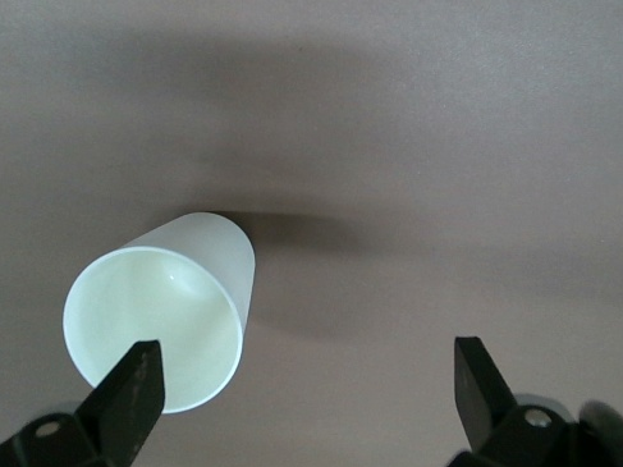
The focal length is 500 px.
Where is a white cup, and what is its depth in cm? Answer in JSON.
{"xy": [177, 285], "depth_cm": 28.6}
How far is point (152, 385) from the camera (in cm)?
14.1
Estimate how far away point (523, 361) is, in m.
0.290
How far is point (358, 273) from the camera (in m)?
0.283
